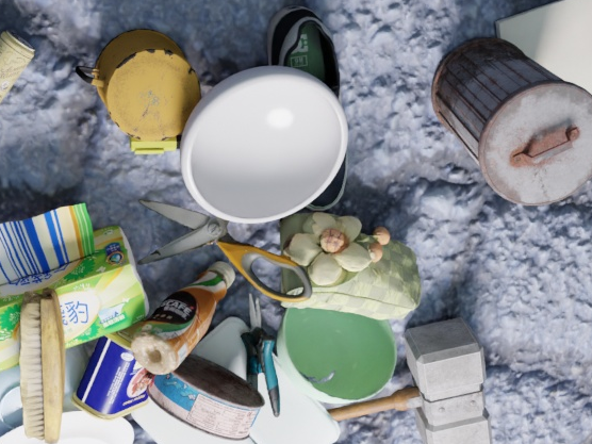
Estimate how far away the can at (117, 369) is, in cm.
112.2
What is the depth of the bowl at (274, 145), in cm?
100.7
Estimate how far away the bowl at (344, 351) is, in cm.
117.3
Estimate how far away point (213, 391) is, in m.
1.090
